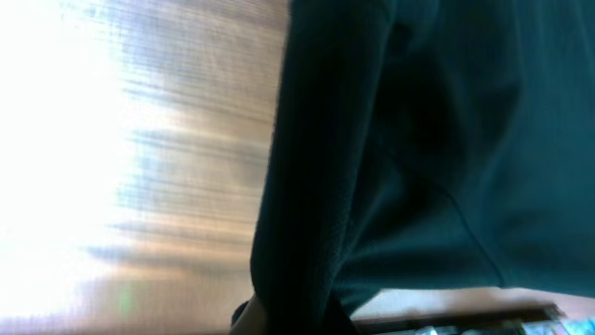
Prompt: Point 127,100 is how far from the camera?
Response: 0.153 m

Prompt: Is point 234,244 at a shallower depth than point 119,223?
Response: no

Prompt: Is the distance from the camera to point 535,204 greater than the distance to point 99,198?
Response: yes

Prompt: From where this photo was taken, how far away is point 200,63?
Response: 0.152 m

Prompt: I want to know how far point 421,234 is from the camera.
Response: 0.246 m

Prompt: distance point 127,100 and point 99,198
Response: 0.066 m

